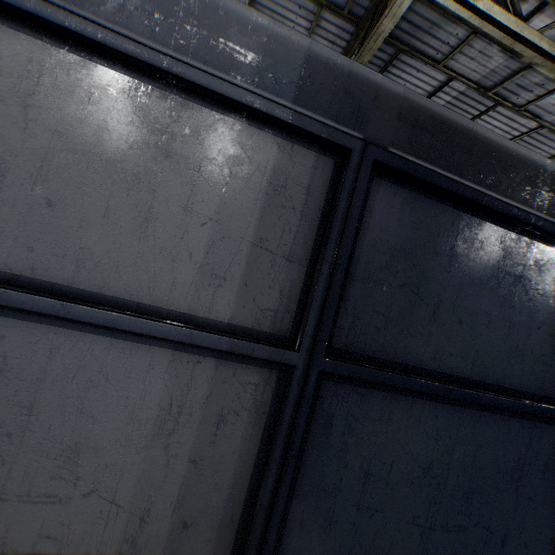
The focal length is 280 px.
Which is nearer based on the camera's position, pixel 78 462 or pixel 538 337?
pixel 78 462

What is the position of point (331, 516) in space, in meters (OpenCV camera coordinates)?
(0.27, 1.17, 1.36)

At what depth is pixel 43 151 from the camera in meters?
1.05

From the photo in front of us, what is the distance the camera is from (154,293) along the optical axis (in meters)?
1.15

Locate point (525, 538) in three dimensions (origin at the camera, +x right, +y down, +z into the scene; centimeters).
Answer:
(148, 155, 166)

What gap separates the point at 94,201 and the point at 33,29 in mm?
663

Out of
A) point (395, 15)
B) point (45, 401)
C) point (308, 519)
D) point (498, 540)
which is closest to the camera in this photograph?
point (45, 401)

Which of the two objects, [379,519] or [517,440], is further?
[517,440]

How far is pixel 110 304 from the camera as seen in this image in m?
1.12

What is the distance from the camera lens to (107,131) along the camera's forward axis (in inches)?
43.5

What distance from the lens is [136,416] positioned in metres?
1.14

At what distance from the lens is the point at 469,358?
154 cm

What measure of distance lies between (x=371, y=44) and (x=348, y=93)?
4.99 m

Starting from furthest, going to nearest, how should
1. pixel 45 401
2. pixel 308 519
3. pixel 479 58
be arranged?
pixel 479 58 > pixel 308 519 > pixel 45 401

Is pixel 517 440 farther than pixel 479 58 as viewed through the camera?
No

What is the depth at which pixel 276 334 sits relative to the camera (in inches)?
50.3

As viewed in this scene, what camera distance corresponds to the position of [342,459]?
1367 mm

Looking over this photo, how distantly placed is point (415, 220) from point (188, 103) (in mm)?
1213

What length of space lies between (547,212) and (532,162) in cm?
29

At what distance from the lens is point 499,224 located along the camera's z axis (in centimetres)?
158

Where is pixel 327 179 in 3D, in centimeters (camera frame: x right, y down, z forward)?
(24, -47, 133)

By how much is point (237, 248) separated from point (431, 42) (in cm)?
733

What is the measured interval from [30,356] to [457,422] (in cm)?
205
